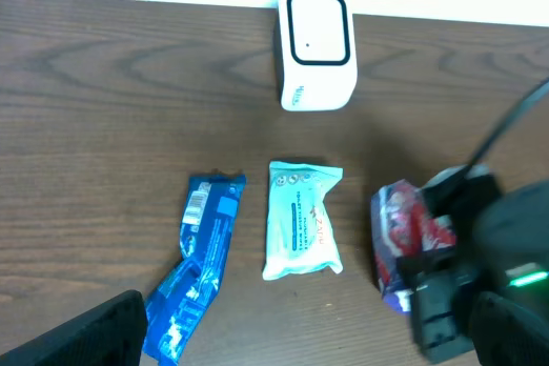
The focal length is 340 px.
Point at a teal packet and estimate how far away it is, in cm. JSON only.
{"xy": [302, 251], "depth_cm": 34.2}
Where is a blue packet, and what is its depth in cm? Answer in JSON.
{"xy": [179, 303], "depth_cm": 30.5}
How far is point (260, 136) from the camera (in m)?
0.412
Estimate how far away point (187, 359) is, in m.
0.321
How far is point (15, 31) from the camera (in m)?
0.384
